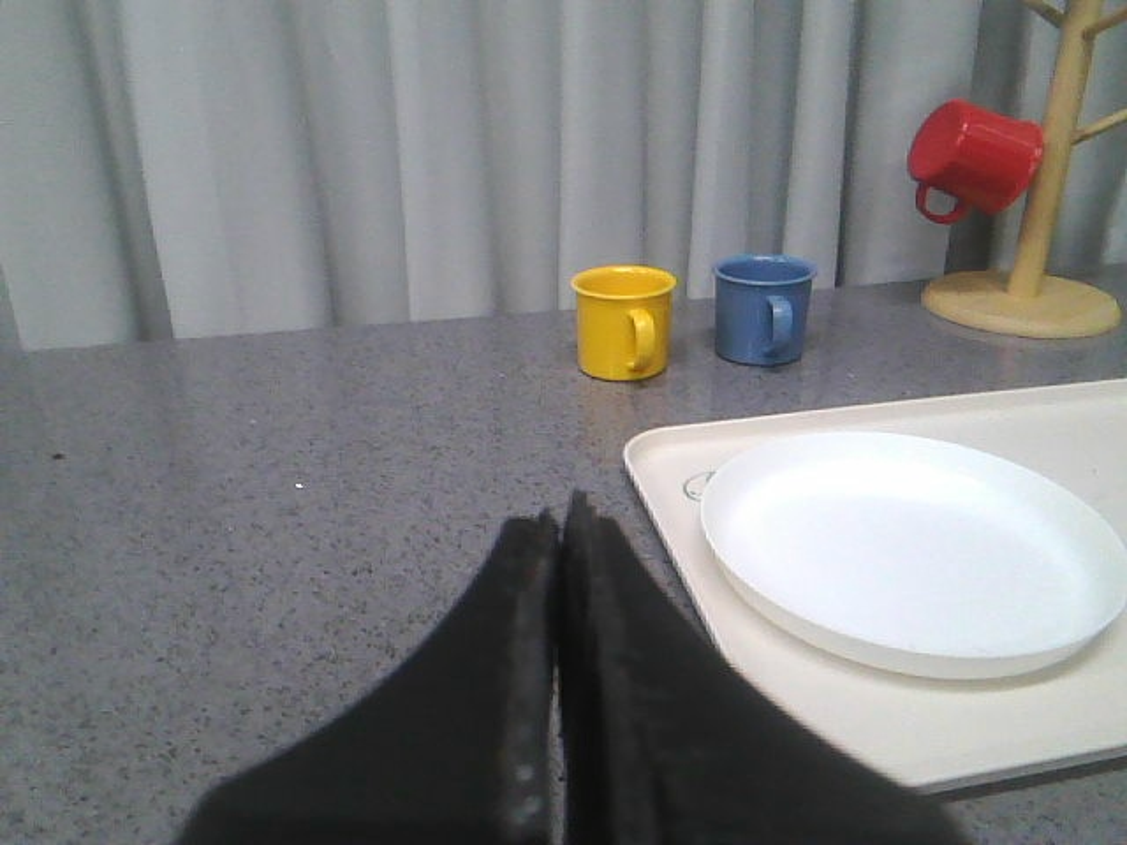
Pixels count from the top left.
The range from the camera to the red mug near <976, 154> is 66.5 centimetres.
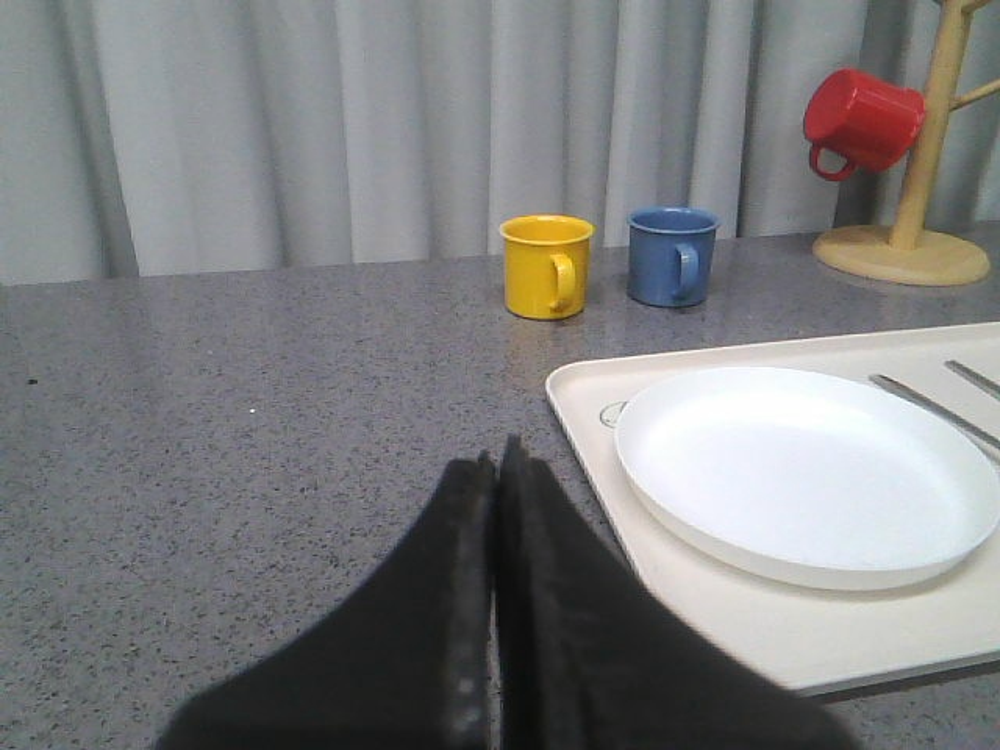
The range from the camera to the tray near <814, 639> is 31.5 centimetres.
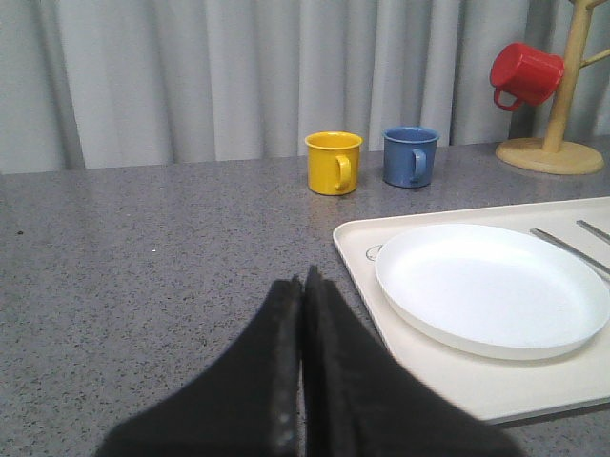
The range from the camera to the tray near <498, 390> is 31.5 centimetres.
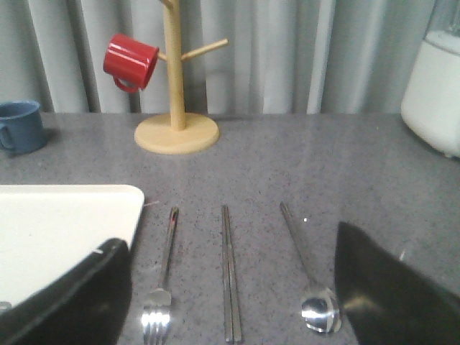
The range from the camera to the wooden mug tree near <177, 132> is 61.3 centimetres.
